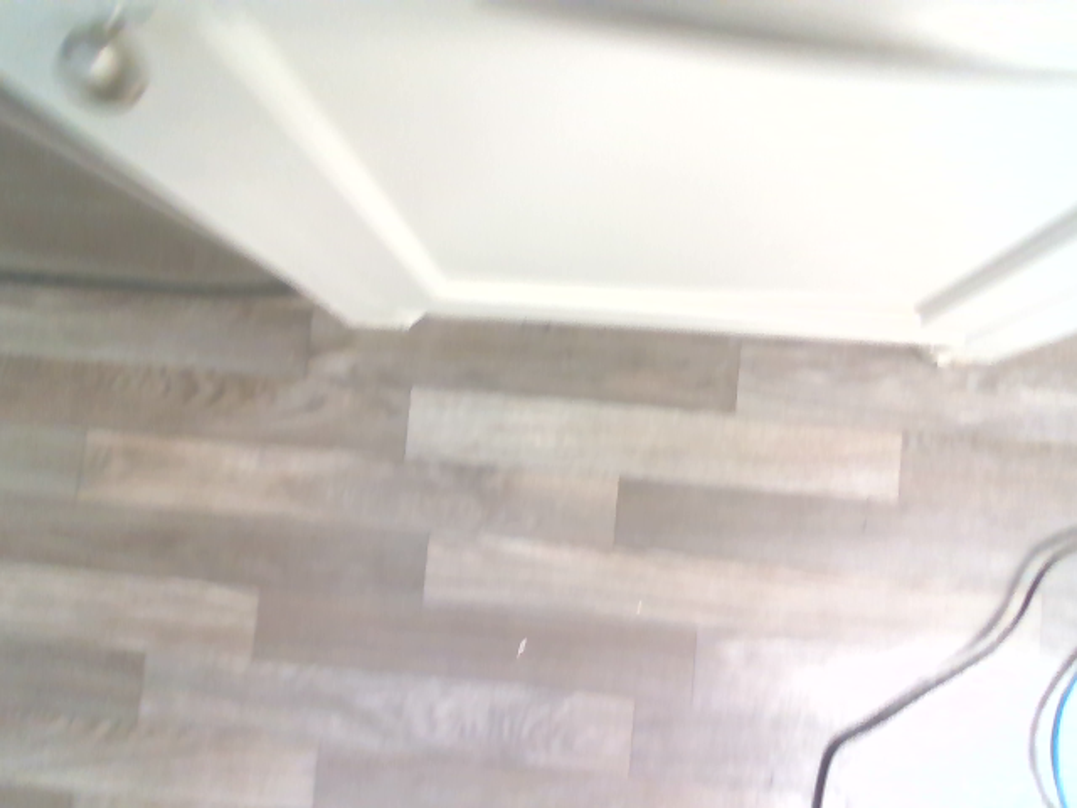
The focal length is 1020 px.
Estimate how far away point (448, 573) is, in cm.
92.8
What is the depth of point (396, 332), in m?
0.942
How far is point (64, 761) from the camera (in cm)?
94.0
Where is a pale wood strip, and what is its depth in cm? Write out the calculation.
Position in the image: (468, 428)
Edge pixels: (409, 420), (900, 466)
Span in the image = √((900 - 409)² + (466 - 420)²) = 493 px
Physical span ≈ 44.4 cm
Distance from the camera = focal length × physical span / span in the image = 1020 × 44.4 / 493 = 91.9 cm
